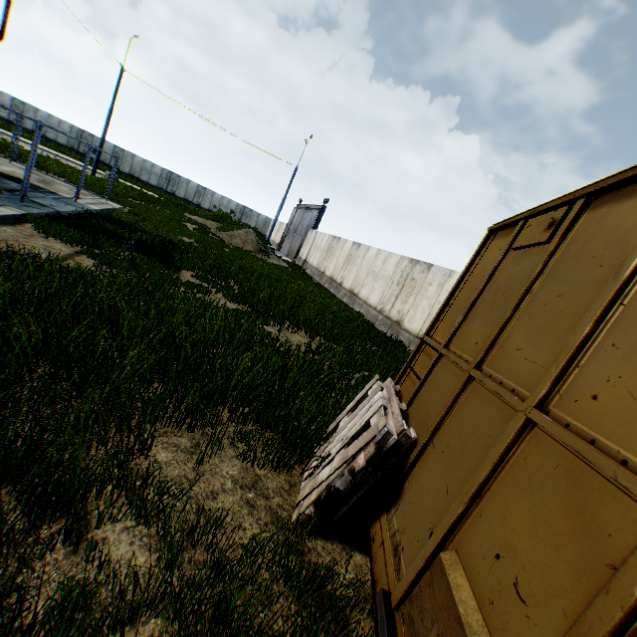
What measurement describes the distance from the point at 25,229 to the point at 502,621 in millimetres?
10274

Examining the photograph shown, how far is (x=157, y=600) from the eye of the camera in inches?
79.7

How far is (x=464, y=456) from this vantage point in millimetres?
2207

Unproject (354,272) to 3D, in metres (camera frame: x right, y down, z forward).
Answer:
(2.21, -2.82, 19.41)

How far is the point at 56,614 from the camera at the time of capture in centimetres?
157

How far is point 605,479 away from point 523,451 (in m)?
0.48

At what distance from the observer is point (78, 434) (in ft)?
8.77

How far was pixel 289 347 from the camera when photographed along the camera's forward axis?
22.9 ft

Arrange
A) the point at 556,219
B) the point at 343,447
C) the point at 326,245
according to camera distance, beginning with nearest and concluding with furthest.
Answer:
the point at 556,219
the point at 343,447
the point at 326,245

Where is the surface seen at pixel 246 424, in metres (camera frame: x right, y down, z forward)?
(-0.91, 1.34, 4.03)

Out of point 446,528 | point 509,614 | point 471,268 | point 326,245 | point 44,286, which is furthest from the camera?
point 326,245

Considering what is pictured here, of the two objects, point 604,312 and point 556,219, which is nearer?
point 604,312

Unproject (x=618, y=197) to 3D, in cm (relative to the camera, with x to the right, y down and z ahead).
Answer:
(201, -81, 213)

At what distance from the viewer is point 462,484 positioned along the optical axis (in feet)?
6.80

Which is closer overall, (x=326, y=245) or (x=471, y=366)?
(x=471, y=366)

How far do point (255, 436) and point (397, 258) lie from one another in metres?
13.6

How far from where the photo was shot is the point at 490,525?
169 cm

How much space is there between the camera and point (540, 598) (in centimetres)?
127

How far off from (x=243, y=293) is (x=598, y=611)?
29.9 feet

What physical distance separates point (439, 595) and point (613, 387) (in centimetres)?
136

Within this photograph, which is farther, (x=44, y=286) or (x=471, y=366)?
(x=44, y=286)

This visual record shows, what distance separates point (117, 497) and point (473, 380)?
293cm

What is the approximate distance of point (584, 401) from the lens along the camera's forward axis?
1554mm
